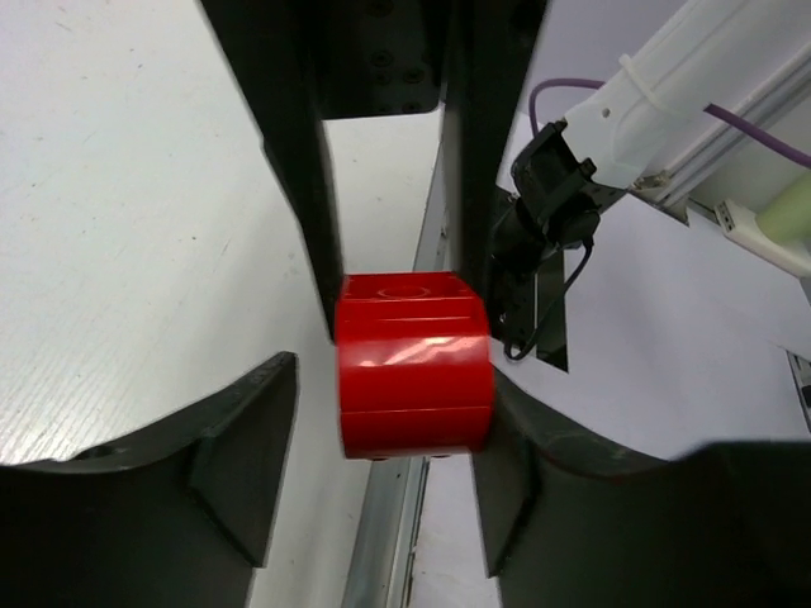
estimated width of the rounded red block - 31mm
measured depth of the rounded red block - 107mm
